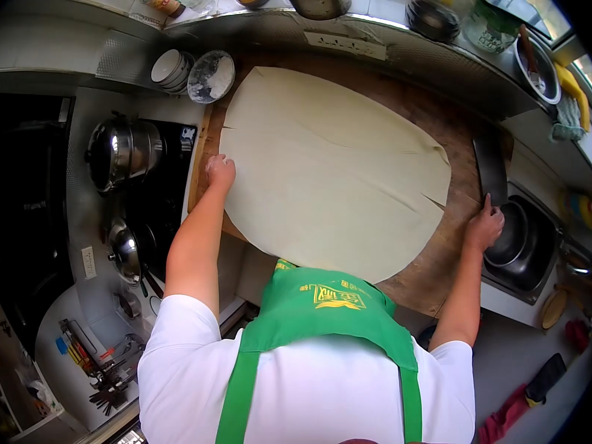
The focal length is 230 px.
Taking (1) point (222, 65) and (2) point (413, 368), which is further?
(1) point (222, 65)

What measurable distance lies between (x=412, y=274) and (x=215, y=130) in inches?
29.77

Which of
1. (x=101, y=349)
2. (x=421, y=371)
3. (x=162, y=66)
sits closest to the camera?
(x=421, y=371)

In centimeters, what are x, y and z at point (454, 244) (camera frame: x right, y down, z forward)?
(45.1, 6.4, 53.1)

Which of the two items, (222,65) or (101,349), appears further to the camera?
(101,349)

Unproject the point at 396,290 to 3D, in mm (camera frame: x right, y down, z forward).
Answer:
(301, 201, 609)

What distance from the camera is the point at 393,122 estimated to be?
0.492 meters

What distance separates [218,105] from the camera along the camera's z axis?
651 mm

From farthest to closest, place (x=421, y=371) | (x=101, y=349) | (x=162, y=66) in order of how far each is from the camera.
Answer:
(x=101, y=349) > (x=162, y=66) > (x=421, y=371)

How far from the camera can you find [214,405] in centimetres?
15.3

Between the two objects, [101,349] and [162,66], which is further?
[101,349]

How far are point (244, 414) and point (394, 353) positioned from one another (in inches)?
7.57

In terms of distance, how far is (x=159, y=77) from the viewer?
1.861 ft

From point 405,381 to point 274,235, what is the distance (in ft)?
1.788

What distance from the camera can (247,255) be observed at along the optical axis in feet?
5.678

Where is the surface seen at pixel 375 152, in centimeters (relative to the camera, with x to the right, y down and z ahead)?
(19.9, -17.1, 52.5)

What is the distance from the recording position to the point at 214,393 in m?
0.166

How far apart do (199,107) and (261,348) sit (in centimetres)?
86.0

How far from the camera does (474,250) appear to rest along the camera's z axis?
42.2cm

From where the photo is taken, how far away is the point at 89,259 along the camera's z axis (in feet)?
2.766

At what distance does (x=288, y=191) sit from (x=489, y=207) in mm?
560

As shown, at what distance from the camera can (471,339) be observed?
303mm

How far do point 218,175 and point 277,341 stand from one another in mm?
445
